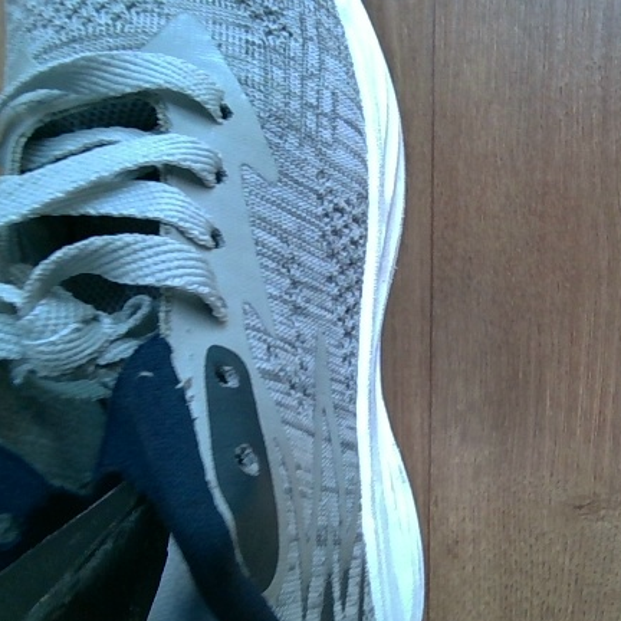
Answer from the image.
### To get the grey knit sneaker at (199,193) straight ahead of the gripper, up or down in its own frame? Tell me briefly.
Go up.

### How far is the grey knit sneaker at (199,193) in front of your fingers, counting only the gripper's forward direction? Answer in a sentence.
Moving straight along its axis, the tool tip reaches the level of the grey knit sneaker at (199,193) after 23mm.

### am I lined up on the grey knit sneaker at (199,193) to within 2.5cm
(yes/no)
No.

